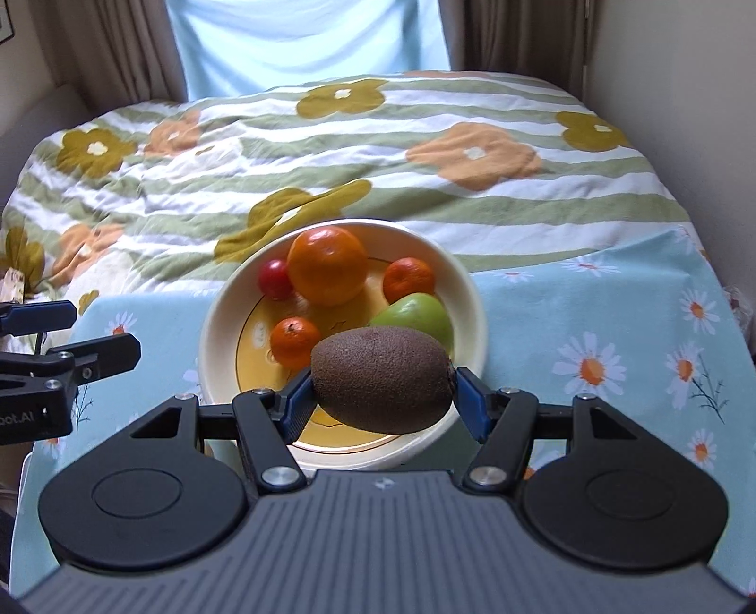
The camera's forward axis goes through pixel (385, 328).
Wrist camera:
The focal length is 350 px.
In the camera's frame, with x right, y down, z forward, what is the (x, y, z) position of the brown fuzzy oval kiwi in millimetres?
=> (0, 30, 117)
Give the 3D coordinates of the green apple relative to the camera origin, in millimetres, with the axis convention x right, y down, z forward.
=> (20, 13, 207)
Find the small mandarin in the camera frame (x right, y down, z forward) and report its coordinates in millimetres.
=> (18, -9, 244)
